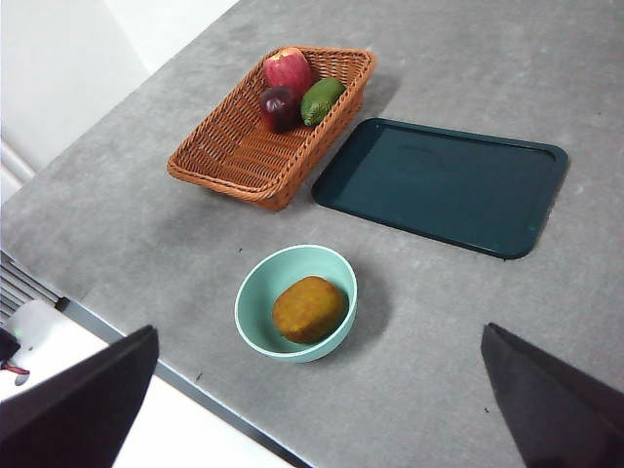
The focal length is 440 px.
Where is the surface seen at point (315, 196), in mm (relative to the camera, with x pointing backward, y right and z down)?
(-560, -6, -46)

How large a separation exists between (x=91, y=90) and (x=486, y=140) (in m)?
1.28

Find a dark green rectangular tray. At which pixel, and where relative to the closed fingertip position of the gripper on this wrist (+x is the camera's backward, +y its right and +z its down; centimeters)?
[441, 183], offset (-39.4, 14.1, -8.7)

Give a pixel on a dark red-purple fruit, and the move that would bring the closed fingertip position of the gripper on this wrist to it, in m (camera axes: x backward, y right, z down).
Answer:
(280, 105), offset (-0.481, -0.056, -0.204)

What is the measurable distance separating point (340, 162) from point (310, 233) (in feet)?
0.39

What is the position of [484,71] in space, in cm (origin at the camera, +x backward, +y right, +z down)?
(-62.9, 23.3, -23.0)

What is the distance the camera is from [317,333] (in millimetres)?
413

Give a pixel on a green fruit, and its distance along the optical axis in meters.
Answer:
(322, 99), 0.591 meters

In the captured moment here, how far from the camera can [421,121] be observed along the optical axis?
59.8 centimetres

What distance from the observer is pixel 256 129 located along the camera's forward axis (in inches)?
26.48

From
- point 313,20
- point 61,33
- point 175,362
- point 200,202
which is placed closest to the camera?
point 175,362

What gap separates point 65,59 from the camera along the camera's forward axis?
128.4 centimetres

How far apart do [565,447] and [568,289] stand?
1.192 ft

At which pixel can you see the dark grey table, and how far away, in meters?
[468, 292], 0.428 meters

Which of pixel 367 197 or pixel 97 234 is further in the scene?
pixel 97 234

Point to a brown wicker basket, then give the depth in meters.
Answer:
(258, 145), 0.645 meters

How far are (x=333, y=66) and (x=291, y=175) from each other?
234 millimetres

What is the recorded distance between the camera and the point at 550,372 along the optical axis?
0.09 m

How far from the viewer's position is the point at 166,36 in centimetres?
129.3

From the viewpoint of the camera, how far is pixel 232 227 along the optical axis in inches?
22.41

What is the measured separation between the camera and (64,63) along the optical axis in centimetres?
128.6

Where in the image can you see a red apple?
(288,70)

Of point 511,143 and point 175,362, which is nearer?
point 175,362
